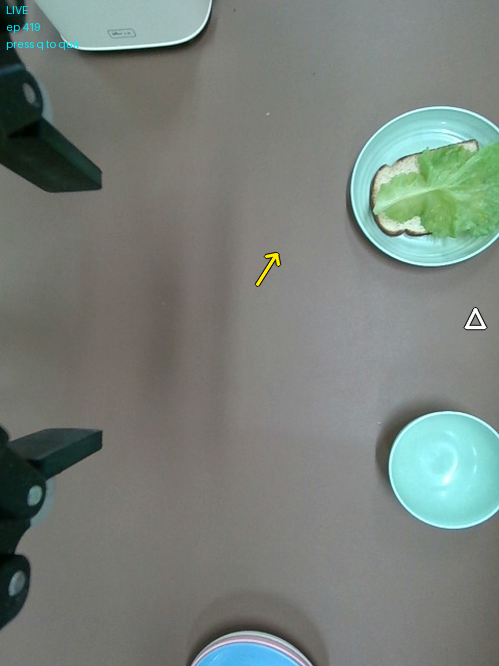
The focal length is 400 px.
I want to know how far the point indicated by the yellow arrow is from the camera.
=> Roughly 548 millimetres from the viewpoint.
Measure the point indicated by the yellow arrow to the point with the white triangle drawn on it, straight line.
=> Roughly 269 millimetres.
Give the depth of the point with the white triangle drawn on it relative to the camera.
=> It's about 507 millimetres away.
